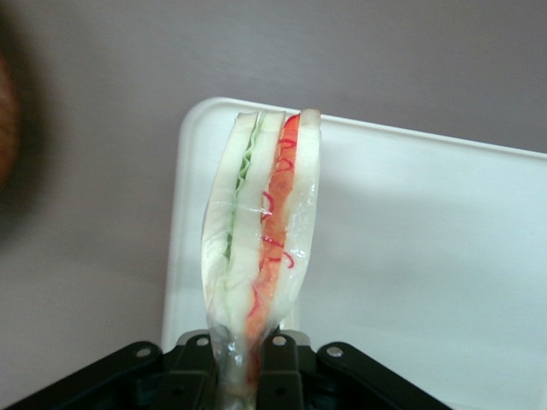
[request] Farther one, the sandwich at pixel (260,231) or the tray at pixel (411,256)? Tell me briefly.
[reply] Probably the tray.
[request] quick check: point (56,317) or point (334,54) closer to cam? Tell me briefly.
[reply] Point (334,54) is nearer the lens.
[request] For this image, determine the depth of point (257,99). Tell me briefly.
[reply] Point (257,99) sits about 10.5 inches away.
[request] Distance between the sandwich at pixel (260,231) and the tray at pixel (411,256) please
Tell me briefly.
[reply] That's roughly 8.0 inches.
